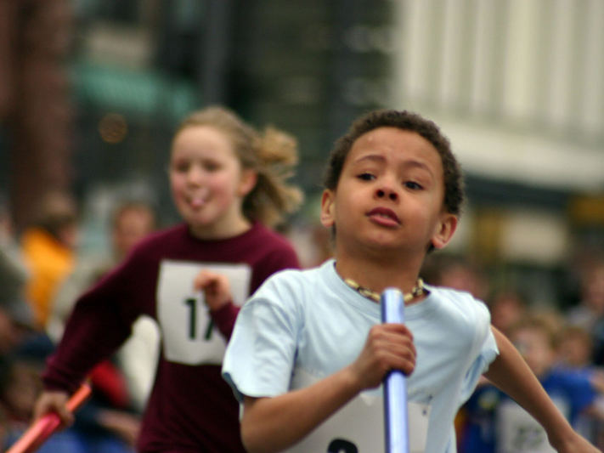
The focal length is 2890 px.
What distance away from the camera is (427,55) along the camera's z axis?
249ft

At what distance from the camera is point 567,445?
6.97m

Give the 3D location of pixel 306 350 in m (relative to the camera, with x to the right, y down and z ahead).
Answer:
(0.01, 0.27, 6.37)

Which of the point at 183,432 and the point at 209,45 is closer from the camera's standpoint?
the point at 183,432

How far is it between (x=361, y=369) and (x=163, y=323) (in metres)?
3.83

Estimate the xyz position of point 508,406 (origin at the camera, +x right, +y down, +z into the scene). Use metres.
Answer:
(1.15, 1.01, 16.17)

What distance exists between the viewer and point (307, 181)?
157 ft

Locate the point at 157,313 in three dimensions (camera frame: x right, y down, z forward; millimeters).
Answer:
(-480, 288, 9619)

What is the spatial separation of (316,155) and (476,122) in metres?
18.1

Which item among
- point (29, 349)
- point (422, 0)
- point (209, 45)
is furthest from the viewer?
point (422, 0)

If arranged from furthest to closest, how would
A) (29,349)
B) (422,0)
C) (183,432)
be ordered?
(422,0)
(29,349)
(183,432)

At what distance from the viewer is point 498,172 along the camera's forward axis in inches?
3004

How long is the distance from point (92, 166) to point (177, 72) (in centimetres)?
306

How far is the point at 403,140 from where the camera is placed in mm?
6573

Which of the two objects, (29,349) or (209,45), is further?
(209,45)

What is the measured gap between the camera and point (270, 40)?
2601 inches

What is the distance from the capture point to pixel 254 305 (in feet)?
20.9

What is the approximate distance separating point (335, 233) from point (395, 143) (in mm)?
511

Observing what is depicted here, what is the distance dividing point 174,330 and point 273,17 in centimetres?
5770

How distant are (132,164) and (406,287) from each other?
42.7 metres

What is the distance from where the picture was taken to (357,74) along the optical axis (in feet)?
206

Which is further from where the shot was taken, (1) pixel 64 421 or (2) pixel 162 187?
(2) pixel 162 187

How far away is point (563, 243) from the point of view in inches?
3018
